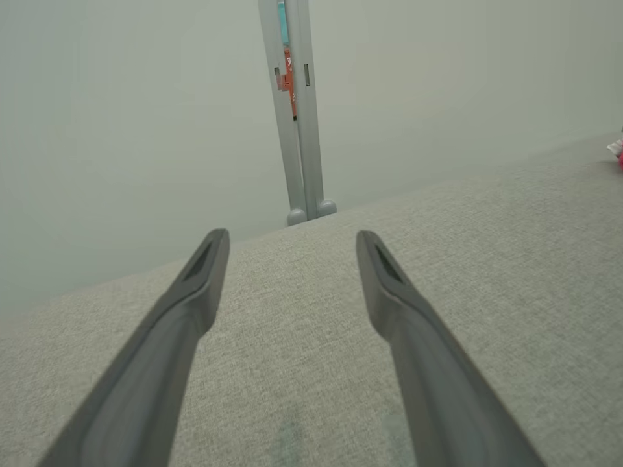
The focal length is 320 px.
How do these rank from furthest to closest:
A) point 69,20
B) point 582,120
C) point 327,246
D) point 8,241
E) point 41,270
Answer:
point 582,120, point 41,270, point 8,241, point 69,20, point 327,246

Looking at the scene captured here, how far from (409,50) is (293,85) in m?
0.233

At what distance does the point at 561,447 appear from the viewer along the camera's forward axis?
0.133 metres

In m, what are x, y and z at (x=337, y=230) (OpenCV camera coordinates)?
(0.024, -0.003, 0.305)

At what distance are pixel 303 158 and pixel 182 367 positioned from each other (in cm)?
56.5

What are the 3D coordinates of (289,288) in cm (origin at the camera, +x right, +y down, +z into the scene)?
(-1.6, 4.0, 23.2)

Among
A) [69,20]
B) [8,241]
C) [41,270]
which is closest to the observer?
[69,20]

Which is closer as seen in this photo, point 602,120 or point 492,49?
point 492,49

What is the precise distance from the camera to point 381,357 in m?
0.176

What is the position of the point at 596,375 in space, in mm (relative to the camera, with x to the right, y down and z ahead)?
(133, 67, 157)

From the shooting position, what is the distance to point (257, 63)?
1.642ft

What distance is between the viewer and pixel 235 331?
0.200m

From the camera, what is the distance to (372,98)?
60.3 centimetres

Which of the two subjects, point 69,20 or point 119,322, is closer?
point 119,322

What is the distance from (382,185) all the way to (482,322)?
0.538 m

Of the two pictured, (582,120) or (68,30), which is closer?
(68,30)

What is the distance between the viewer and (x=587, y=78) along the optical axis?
79.4 cm

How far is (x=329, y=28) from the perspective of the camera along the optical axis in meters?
0.519

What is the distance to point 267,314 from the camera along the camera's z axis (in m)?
0.211

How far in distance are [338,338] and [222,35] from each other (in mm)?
481

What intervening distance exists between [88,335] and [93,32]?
42.7cm

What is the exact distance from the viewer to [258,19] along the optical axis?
1.546 ft

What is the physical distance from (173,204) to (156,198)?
1.20 inches
